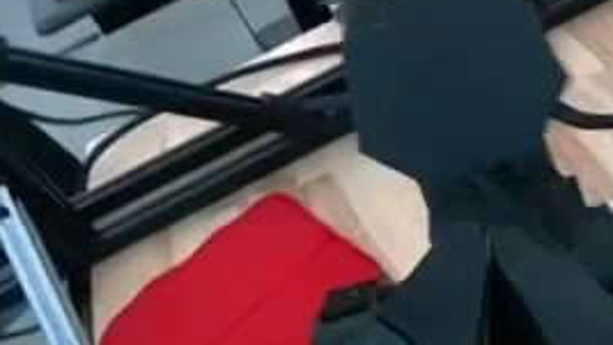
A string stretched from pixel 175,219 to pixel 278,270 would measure 5.3 in.
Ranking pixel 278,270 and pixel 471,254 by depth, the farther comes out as pixel 278,270.
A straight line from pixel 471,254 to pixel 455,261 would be 0.1 in long.
